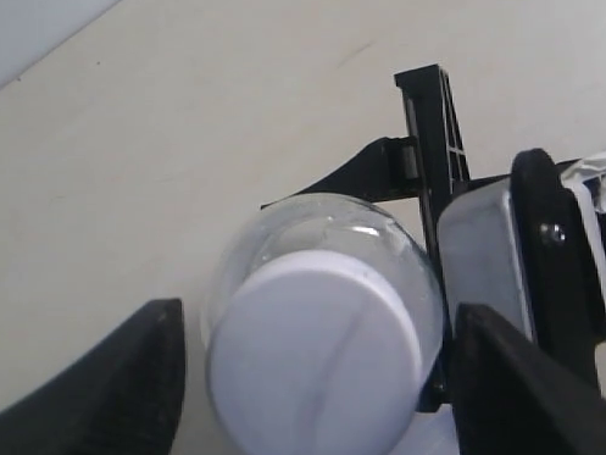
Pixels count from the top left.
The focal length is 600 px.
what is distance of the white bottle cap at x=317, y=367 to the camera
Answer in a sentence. The white bottle cap at x=317, y=367 sits 0.109 metres from the camera.
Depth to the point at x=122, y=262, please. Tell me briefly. The point at x=122, y=262 sits 0.342 metres from the camera.
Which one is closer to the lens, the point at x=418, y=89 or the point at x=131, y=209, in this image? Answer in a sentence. Between the point at x=418, y=89 and the point at x=131, y=209, the one more in the foreground is the point at x=418, y=89.
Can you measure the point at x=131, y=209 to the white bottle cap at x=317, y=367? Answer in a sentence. Going straight from the point at x=131, y=209 to the white bottle cap at x=317, y=367 covers 0.264 metres.
